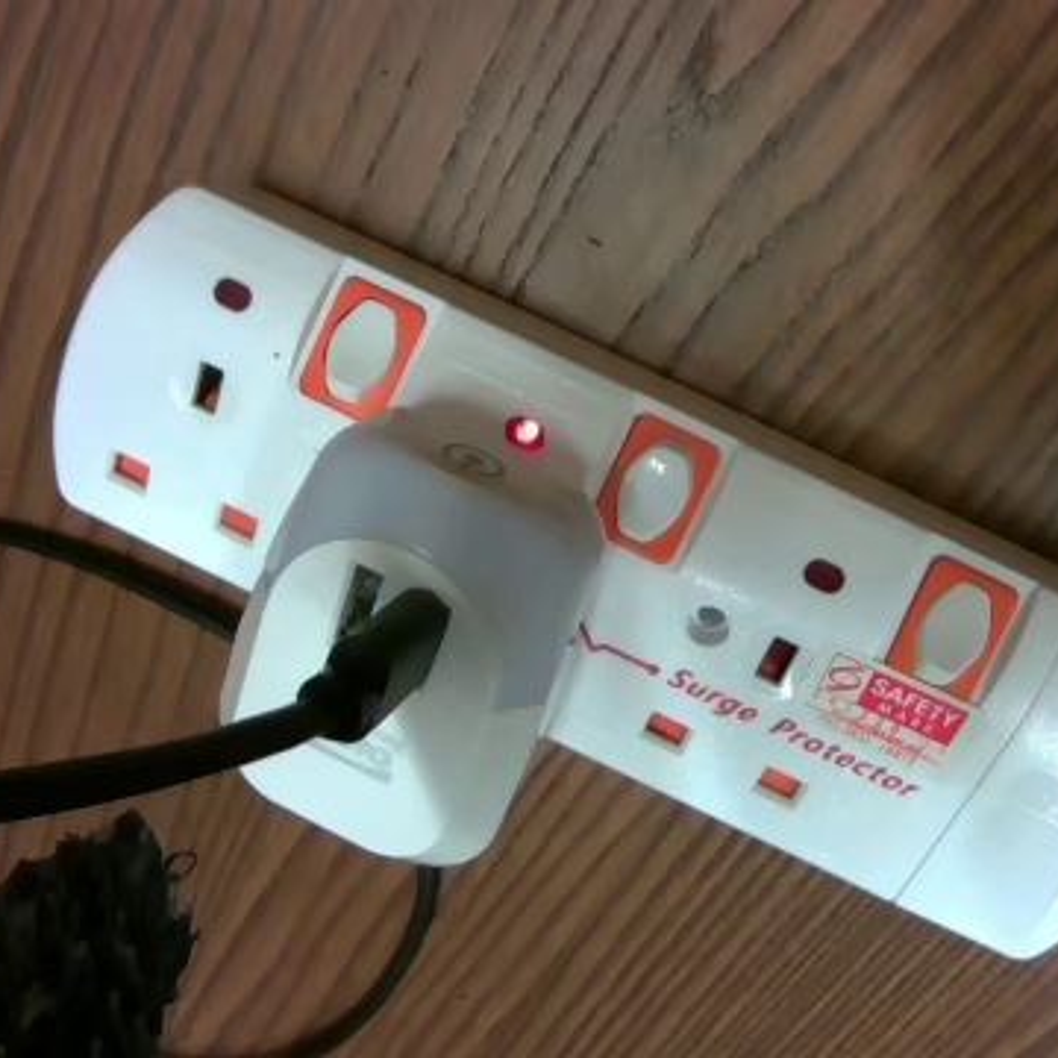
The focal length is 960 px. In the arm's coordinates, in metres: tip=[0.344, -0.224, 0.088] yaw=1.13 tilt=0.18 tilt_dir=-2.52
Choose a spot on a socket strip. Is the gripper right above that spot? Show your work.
Socket strip: at (853, 677)
Spot straight below the gripper: (723, 602)
Error right in the image ≈ 0.022 m
Error up in the image ≈ -0.012 m
Image right, in the arm's axes = (cos(yaw), sin(yaw)) = (cos(1.13), sin(1.13)) = (0.427, 0.904)
Image up, in the arm's axes = (-sin(yaw), cos(yaw)) = (-0.904, 0.427)
Move = error right × image right + error up × image up = 0.022 × (0.427, 0.904) + (-0.012) × (-0.904, 0.427) = (0.020, 0.015) m
New position = tip + move = (0.344, -0.224) + (0.020, 0.015) = (0.364, -0.209) m
Length of the move = √(0.020² + 0.015²) = 0.025 m
Lined up (within 0.02 m)? 0.025 ≥ 0.02, so no
